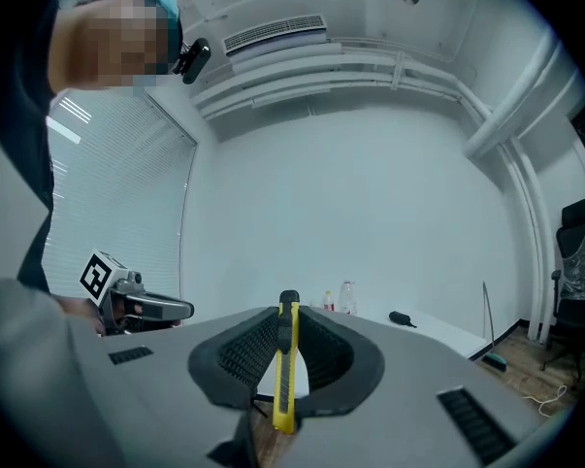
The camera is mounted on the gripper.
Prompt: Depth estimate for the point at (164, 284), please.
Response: 0.769 metres

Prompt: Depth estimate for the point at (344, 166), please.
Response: 1.125 metres

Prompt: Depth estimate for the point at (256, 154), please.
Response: 1.325 metres

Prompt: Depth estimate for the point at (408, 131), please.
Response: 1.076 metres

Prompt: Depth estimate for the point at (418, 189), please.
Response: 0.965 metres

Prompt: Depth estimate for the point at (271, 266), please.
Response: 1.078 metres

